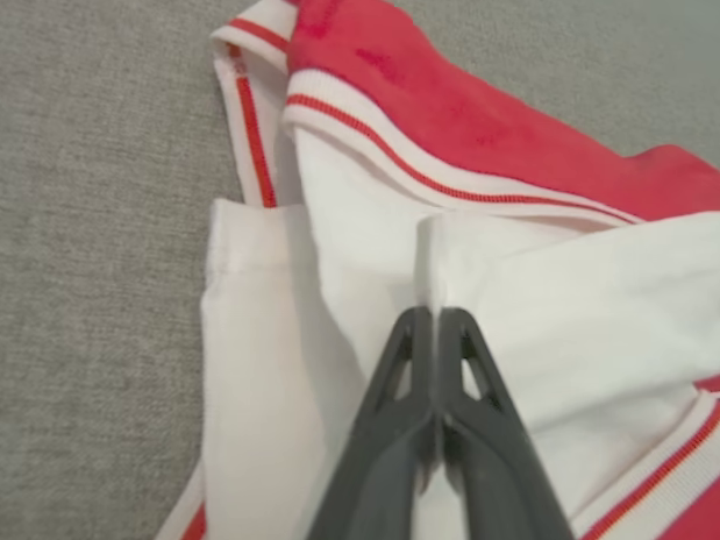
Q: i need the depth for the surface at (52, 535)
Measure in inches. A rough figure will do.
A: 5
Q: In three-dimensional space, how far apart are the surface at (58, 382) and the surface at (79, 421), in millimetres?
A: 10
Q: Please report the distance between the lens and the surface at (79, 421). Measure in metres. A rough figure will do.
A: 0.12
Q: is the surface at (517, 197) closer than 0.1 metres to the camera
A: No
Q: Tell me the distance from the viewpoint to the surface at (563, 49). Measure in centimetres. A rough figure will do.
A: 25
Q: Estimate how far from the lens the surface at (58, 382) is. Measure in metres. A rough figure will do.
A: 0.13
